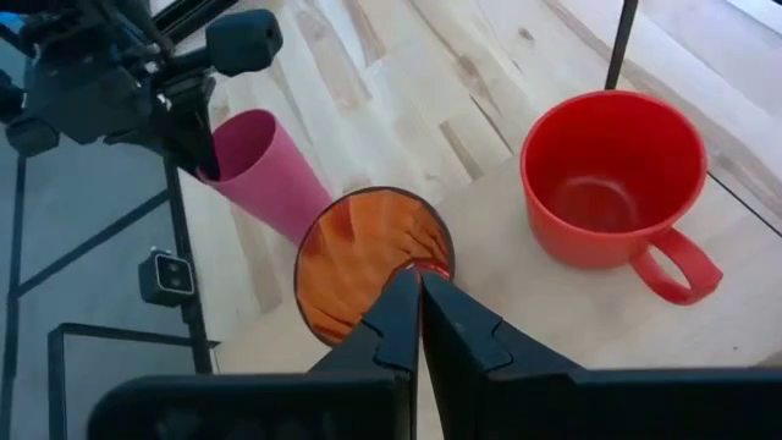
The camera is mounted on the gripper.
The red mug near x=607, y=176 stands 0.138 m high.
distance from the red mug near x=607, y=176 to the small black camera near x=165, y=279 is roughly 0.414 m
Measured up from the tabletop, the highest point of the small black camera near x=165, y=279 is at 0.054 m.
